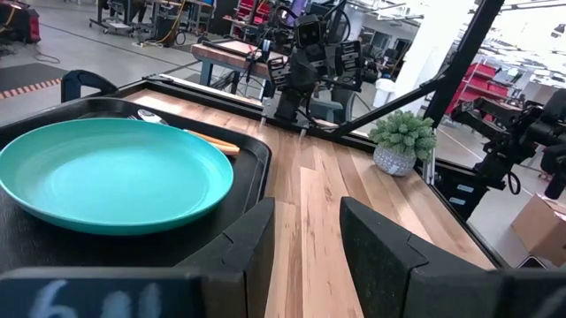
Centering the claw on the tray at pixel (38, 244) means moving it 238 mm left and 105 mm down.
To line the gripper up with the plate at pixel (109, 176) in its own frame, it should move 237 mm left and 87 mm down.
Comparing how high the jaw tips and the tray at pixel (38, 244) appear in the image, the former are higher.
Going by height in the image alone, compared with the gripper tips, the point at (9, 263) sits lower.
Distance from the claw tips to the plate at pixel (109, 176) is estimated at 349 mm.
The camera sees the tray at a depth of 261 mm.
